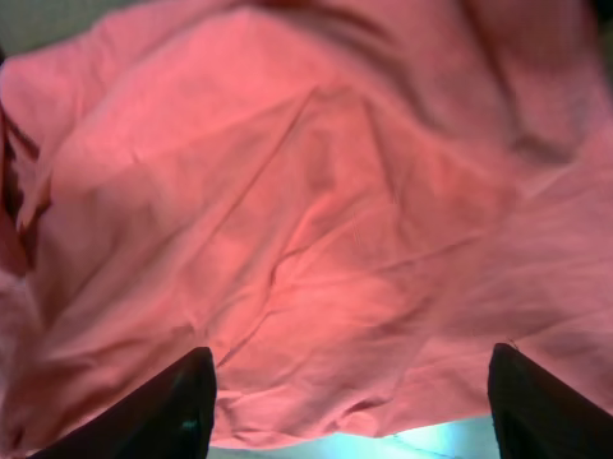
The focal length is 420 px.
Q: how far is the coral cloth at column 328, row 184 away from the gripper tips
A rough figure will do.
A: 0.17 meters
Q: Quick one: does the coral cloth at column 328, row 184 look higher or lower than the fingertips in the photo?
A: higher
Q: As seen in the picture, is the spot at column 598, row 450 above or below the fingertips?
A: below
